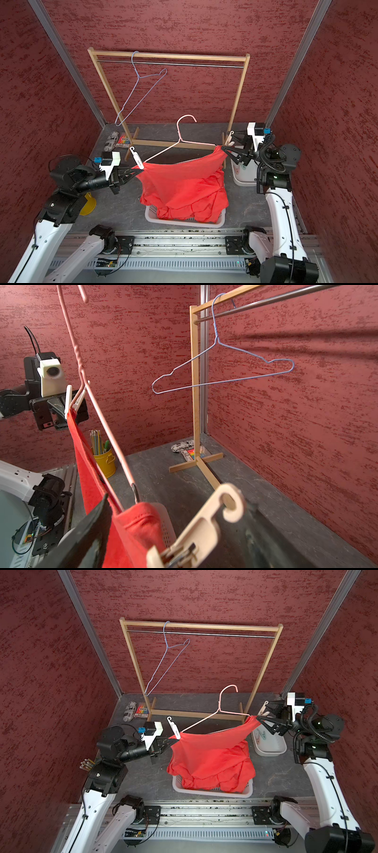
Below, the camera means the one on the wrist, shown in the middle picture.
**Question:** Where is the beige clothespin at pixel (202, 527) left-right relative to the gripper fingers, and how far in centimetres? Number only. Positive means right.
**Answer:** 1.5

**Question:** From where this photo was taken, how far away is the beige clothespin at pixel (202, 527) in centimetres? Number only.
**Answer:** 8.4

